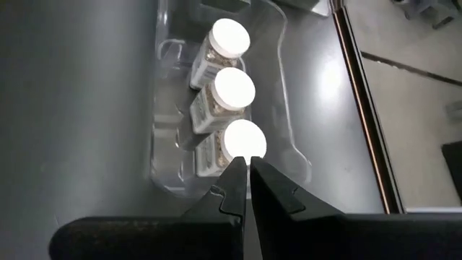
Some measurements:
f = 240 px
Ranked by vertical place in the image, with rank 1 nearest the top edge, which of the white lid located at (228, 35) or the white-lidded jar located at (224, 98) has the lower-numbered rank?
the white lid
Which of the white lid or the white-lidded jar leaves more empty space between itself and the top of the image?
the white-lidded jar
